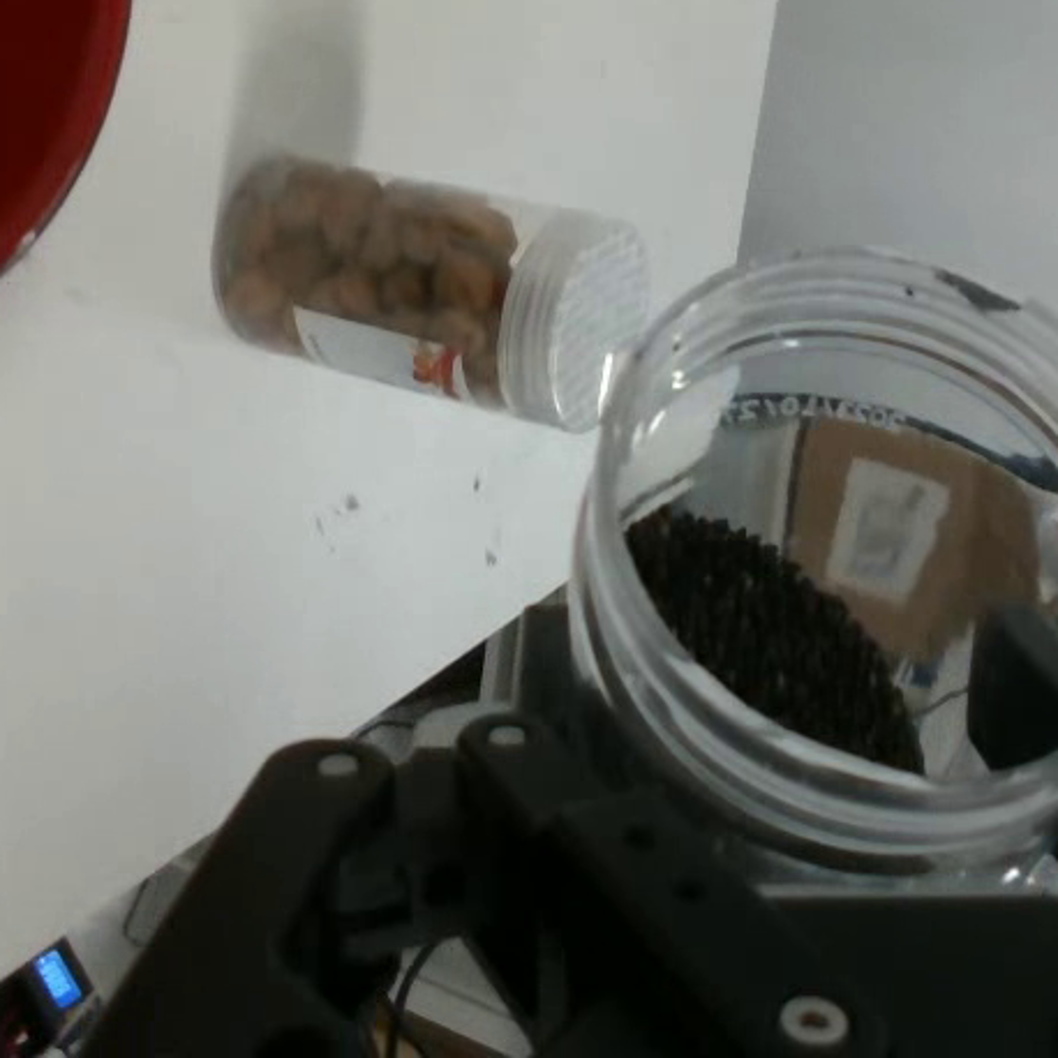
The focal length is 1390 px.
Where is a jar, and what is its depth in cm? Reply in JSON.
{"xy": [472, 296], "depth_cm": 39.6}
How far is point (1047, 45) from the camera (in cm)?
102.9
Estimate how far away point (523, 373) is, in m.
0.392
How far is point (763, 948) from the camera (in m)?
0.099
